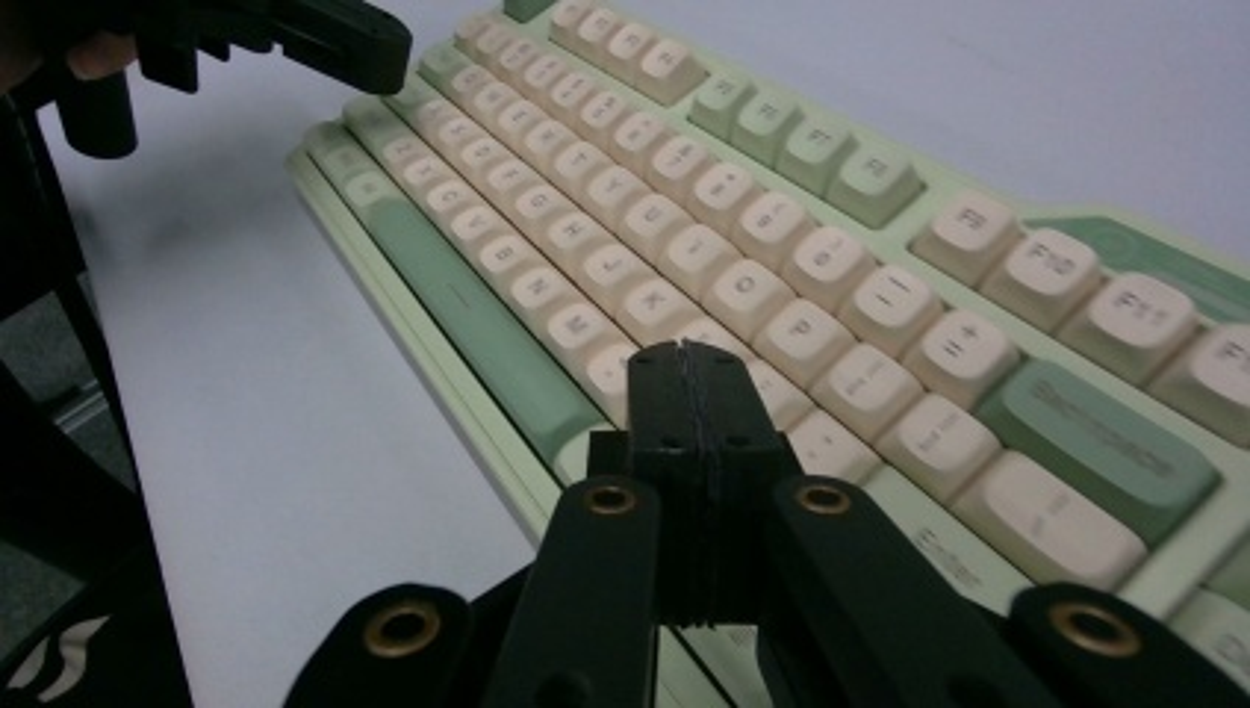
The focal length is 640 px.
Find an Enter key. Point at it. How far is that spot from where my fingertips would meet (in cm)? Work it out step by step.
Where the fingertips would meet: at (674, 390), depth: about 11.2 cm
Enter key: at (1127, 464), depth: about 11.5 cm
Forward = object depth - fingertip depth = 11.5 - 11.2 = 0.3 cm
Right of the fingertips: about 8.2 cm
Down from the fingertips: about 1.4 cm
Straight-line distance = sqrt(forward^2 + right^2 + down^2) = sqrt(0.3^2 + 8.2^2 + 1.4^2) = 8.3 cm
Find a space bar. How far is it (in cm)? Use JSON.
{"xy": [552, 414], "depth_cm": 15.5}
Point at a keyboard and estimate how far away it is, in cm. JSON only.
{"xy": [596, 199], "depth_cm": 19.2}
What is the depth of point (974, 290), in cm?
14.8
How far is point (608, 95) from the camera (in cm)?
21.1
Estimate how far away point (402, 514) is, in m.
0.180
